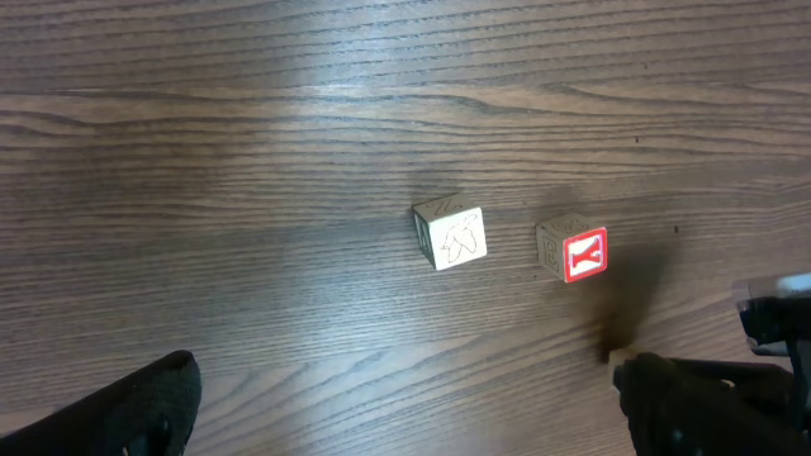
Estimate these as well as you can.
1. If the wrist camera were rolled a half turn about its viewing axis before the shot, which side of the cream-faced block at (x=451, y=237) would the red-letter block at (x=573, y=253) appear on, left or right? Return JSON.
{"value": "left"}
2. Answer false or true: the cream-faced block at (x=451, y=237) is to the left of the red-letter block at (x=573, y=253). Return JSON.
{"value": "true"}
